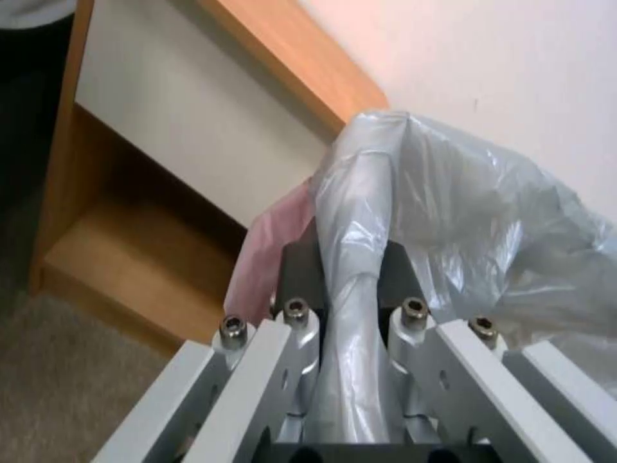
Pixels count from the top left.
In terms of distance from the camera, by what margin does pixel (82, 357) exceed pixel (204, 72)?
About 0.146 m.
What distance separates pixel (187, 215) from the camera?
About 0.667 m.
Which one is farther, camera-wise: pixel (574, 98) or pixel (31, 350)?
Pixel (574, 98).
Of pixel (372, 31) and pixel (58, 349), which sits deeper in the scene?
Pixel (372, 31).
Estimate, in the real 3D scene, the distance from pixel (372, 31) to pixel (58, 349).
About 0.662 m.
